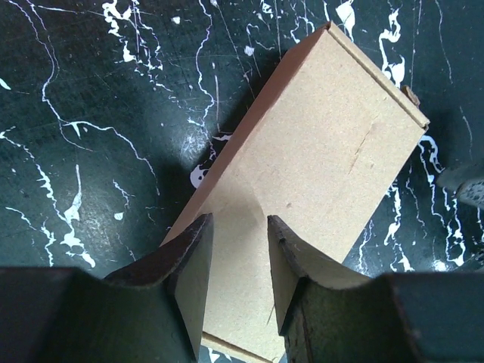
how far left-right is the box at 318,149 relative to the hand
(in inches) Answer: 1.7 inches to the right.
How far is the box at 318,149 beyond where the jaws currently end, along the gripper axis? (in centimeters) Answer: 3.8 centimeters.
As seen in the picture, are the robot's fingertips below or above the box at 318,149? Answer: Below.
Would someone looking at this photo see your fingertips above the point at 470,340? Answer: Yes.
